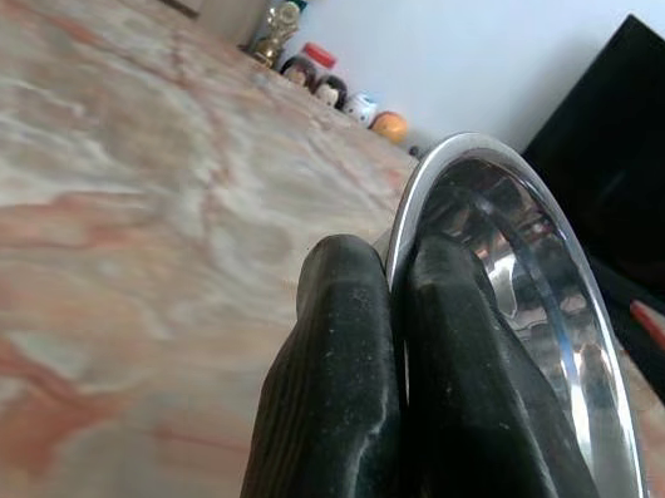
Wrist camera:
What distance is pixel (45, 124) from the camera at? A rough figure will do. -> approx. 14 in
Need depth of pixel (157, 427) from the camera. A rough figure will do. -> approx. 9 in
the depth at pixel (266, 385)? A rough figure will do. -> approx. 3 in
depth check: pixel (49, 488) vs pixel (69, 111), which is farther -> pixel (69, 111)
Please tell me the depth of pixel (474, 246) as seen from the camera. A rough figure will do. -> approx. 7 in
